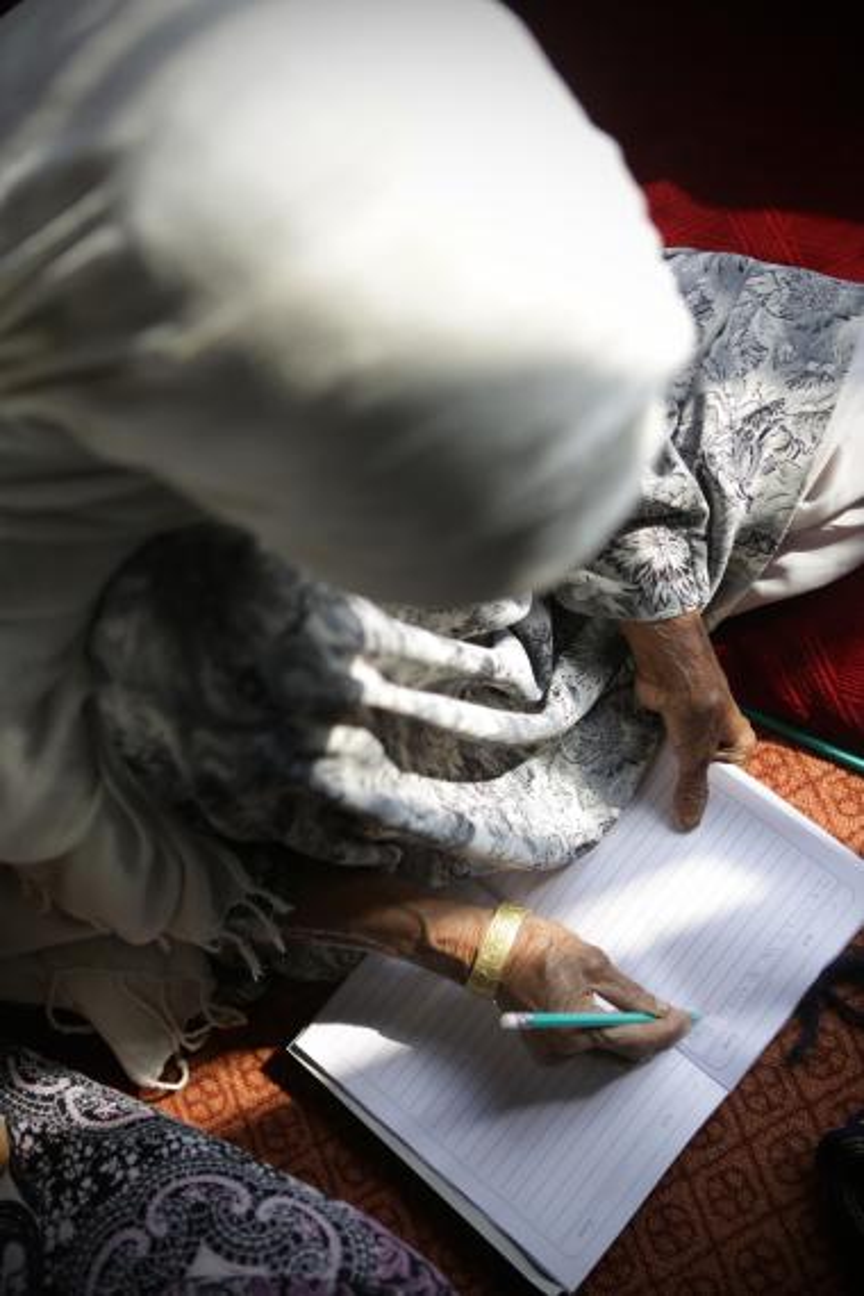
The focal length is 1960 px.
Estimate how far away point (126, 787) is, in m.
0.928
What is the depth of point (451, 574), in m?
0.766
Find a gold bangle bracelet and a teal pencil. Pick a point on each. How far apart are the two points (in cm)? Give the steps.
Gold bangle bracelet: at (494, 949), depth ~ 105.8 cm
Teal pencil: at (574, 1019), depth ~ 104.1 cm
Offset in the image plane ~ 5.4 cm
Depth offset = 105.8 - 104.1 = 1.7 cm
Straight-line distance = sqrt(offset in the image plane**2 + depth offset**2) = sqrt(5.4**2 + 1.7**2) = 5.7 cm
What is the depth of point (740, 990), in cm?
110.1
